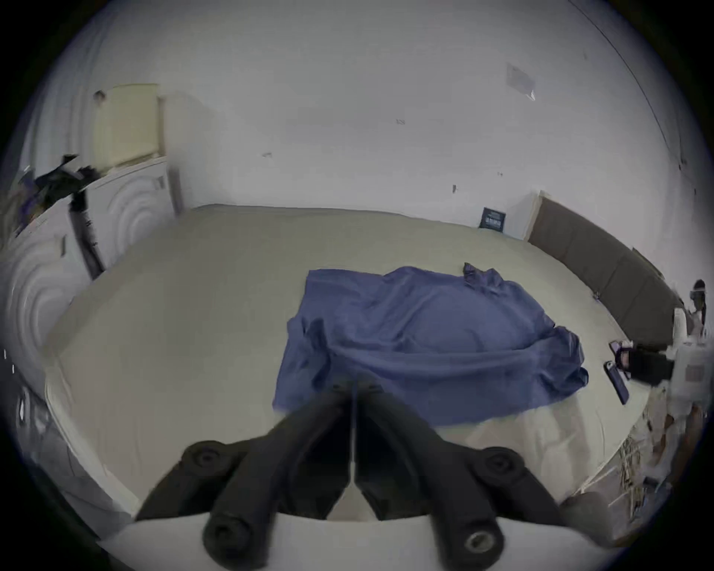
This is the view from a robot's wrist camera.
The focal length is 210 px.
Could you estimate how far the point at (209,313) is from the camera? Round it. Answer: In this image, the depth of the point at (209,313) is roughly 35 cm.
Camera distance of the point at (245,236)? Round it. Answer: The distance from the camera to the point at (245,236) is 65 cm.
Range to the point at (509,134)? Round it. Answer: The estimated depth of the point at (509,134) from the camera is 75 cm.
distance the point at (441,268) and the point at (245,236)
Round it. Answer: The straight-line distance between the point at (441,268) and the point at (245,236) is 65 cm.
What depth would a depth sensor at the camera report for the point at (313,295)? Round it. Answer: The point at (313,295) sits 41 cm from the camera.
how far behind the point at (441,268), depth-wise, is the point at (413,169)? Round it. Answer: The additional distance from the camera to the point at (413,169), beyond the point at (441,268), is 34 cm.
